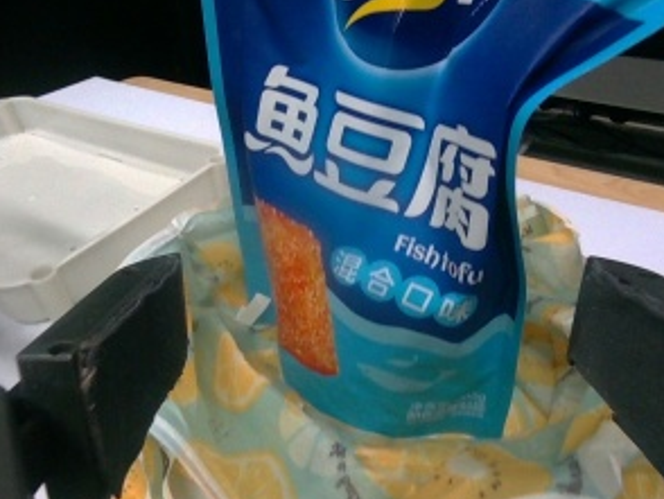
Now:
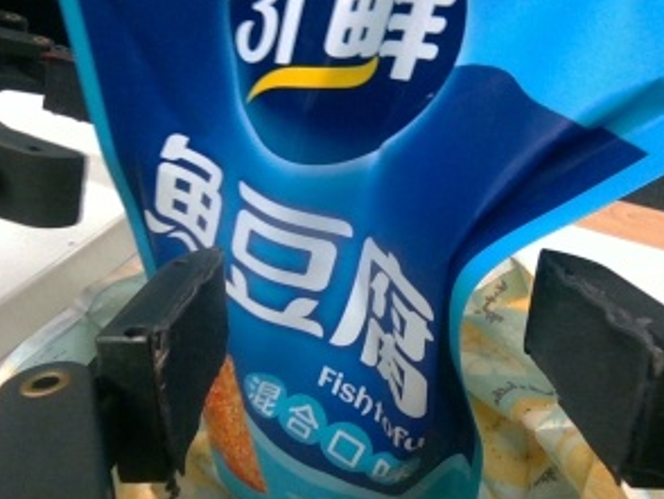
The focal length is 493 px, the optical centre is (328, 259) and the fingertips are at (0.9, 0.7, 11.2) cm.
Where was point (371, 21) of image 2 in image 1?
out of view
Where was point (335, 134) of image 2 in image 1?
[415, 47]
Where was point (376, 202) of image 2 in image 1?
[445, 95]
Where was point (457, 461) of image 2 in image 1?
[503, 322]
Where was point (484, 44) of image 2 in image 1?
out of view
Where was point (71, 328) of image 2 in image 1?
[171, 242]
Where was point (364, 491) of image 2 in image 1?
[429, 339]
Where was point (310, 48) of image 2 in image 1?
out of view
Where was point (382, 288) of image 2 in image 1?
[450, 157]
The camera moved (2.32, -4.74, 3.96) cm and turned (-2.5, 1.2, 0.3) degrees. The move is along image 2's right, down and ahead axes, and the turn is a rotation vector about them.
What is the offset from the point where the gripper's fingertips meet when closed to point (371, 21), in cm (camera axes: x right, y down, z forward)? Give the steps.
Same point in image 1: out of view, so can't triangulate
Depth by eye ≈ 10.6 cm
Right of the camera = (x − centre x) × depth / focal length = (371 − 328) × 10.6 / 493 = 0.9 cm
Down from the camera = (y − centre y) × depth / focal length = (21 − 259) × 10.6 / 493 = -5.1 cm
Offset = (right, down, depth) − fingertips = (0.9, -5.1, 10.6) − (0.9, 0.7, 11.2) = (0.0, -5.8, -0.6) cm
Between the fingers? no
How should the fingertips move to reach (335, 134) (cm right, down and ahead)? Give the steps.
Same point in image 1: (415, 47)
Lens distortion: small
Without the rotation = (415, 47) rotated by (2.5, -1.2, -0.3) degrees = (405, 21)
Parallax in y = 21 − 134 = -113 px
Pixels from centre = 21 − 259 = -238 px
Depth = (focal length × move down − pixels from centre × move ahead) / parallax = (493 × (-4.74) − (-238) × 3.96) / (-113) = (-2336.82 − (-942.48)) / (-113) = -1394.34 / (-113) = 12.3 cm
Right of the camera = (x − centre x) × depth / focal length = (335 − 328) × 12.3 / 493 = 0.2 cm
Down from the camera = (y − centre y) × depth / focal length = (134 − 259) × 12.3 / 493 = -3.1 cm
Offset = (right, down, depth) − fingertips = (0.2, -3.1, 12.3) − (0.9, 0.7, 11.2) = (-0.7, -3.8, 1.1) cm
Between the fingers? no
